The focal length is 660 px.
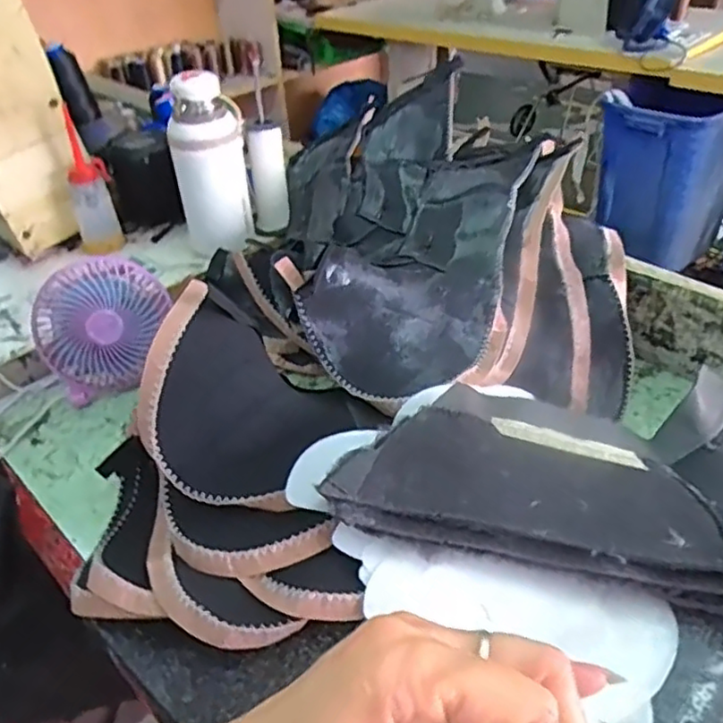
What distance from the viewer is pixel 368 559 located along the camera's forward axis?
0.433 meters

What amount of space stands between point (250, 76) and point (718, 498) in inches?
83.59

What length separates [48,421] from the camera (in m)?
0.638

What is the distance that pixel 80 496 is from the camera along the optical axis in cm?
56.1

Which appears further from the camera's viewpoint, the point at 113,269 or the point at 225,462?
the point at 113,269

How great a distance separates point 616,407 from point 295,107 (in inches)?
81.19

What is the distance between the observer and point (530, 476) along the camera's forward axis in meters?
0.441

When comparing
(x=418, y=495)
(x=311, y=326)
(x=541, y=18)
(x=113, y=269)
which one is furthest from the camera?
(x=541, y=18)

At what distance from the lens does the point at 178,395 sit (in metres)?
0.475

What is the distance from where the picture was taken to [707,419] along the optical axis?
47.9cm

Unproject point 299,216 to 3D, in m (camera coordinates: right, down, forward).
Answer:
(-0.083, -0.193, 0.871)

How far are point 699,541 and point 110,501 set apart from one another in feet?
1.459

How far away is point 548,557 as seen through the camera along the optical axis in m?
0.421

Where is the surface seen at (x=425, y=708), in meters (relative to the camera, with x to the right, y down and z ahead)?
(0.016, 0.088, 0.166)

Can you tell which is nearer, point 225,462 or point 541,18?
point 225,462

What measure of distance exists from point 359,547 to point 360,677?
26.7 centimetres

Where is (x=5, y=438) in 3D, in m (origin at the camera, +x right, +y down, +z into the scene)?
(-0.334, 0.073, 0.615)

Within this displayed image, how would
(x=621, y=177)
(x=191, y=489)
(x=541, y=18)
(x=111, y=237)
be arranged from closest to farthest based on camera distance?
(x=191, y=489) < (x=111, y=237) < (x=621, y=177) < (x=541, y=18)

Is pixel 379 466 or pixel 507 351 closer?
pixel 379 466

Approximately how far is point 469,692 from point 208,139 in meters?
0.708

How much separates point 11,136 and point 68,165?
0.223ft

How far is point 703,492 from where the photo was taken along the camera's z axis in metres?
0.449

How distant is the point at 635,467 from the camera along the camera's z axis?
0.462 meters
